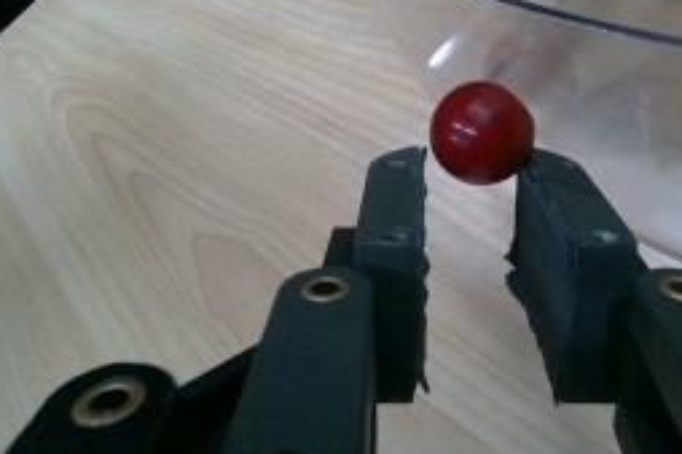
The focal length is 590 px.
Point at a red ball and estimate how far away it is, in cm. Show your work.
Pixel: (481, 135)
Opposite edges: (481, 81), (481, 184)
Span in pixels = 184 - 81 = 103 px
True span ~ 1.7 cm
Depth = focal length * true span / span in pixels = 590 * 1.7 / 103 = 9.7 cm
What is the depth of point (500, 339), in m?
0.135
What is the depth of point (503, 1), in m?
0.189
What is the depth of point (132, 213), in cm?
22.2
